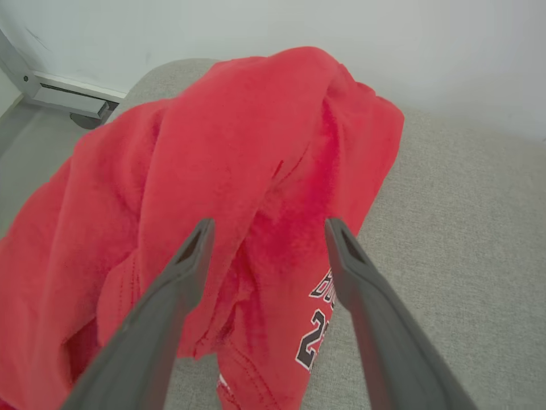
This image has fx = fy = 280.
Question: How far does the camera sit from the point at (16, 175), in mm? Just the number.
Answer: 551

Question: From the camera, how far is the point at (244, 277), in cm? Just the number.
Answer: 14.7

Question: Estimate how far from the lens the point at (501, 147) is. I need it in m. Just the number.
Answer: 0.257

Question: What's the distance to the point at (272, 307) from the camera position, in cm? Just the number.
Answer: 14.5

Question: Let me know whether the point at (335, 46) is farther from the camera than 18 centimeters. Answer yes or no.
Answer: Yes.

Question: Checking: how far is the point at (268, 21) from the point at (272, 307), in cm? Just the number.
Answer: 39.6

